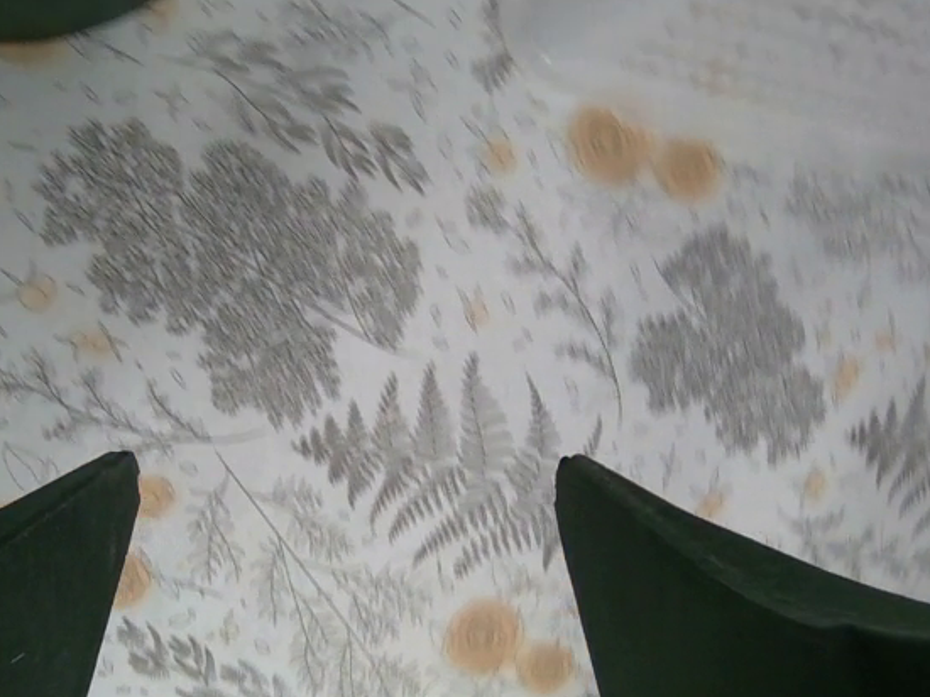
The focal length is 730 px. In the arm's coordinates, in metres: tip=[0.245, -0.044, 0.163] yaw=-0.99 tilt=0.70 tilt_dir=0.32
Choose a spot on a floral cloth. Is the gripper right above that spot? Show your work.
Floral cloth: pixel (227, 237)
Spot straight below the gripper: (271, 347)
Gap right in the image: about -0.017 m
Gap up in the image: about 0.045 m
Image right, in the arm's axes = (cos(yaw), sin(yaw)) = (cos(-0.99), sin(-0.99)) = (0.549, -0.836)
Image up, in the arm's axes = (-sin(yaw), cos(yaw)) = (0.836, 0.549)
Move = gap right * image right + gap up * image up = -0.017 * (0.549, -0.836) + 0.045 * (0.836, 0.549) = (0.028, 0.039) m
Goal = tip + move = (0.245, -0.044) + (0.028, 0.039) = (0.273, -0.005) m
Length of the move = sqrt(0.028^2 + 0.039^2) = 0.048 m
Lined up (within 0.02 m)? 0.048 >= 0.02, so no
